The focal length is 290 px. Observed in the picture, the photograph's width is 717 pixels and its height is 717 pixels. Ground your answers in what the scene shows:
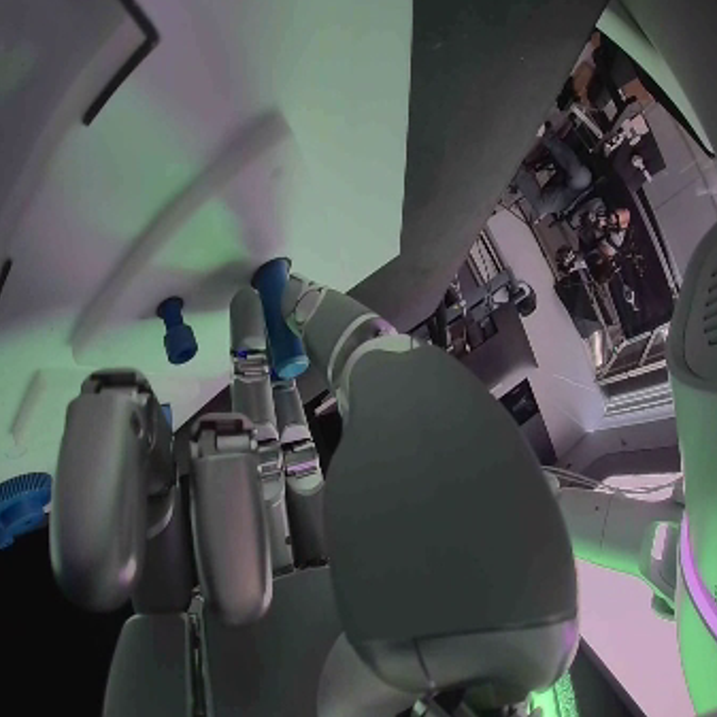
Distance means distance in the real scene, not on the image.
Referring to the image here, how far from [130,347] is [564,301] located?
3.451 m

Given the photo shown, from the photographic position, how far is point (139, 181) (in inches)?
2.46

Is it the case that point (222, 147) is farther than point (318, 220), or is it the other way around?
point (318, 220)

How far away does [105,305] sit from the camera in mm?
80

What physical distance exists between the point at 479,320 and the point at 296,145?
1.526 m

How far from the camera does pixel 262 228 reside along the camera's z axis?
109 millimetres

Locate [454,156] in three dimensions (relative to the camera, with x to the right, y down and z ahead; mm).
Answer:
(61, -103, 162)

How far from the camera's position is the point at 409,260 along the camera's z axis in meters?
0.277

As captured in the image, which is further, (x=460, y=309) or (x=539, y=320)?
(x=539, y=320)

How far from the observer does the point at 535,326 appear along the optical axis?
8.753ft

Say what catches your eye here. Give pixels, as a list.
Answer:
- blue peg [277, 309]

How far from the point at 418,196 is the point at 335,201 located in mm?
76

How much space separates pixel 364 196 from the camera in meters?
0.144

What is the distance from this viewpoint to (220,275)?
0.370 feet

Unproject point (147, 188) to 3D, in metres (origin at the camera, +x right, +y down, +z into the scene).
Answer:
(-0.061, -0.042, 0.066)

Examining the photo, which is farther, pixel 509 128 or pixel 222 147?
pixel 509 128

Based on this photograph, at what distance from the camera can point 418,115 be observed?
115 mm

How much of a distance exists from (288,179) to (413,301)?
36.1cm
